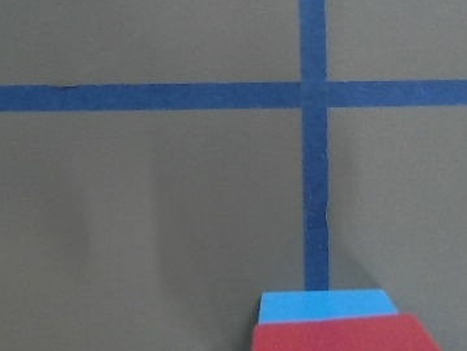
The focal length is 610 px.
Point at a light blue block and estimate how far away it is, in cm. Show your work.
Pixel: (310, 303)
Edge pixels: (261, 308), (390, 300)
Size in pixels = sqrt((390 - 261)**2 + (308 - 300)**2) = 129 px
Real size ~ 4.8 cm
Distance from the camera = focal length * real size / size in pixels = 610 * 4.8 / 129 = 22.7 cm
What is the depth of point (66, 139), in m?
0.24
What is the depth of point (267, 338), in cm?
18.3
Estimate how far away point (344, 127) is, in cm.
23.7
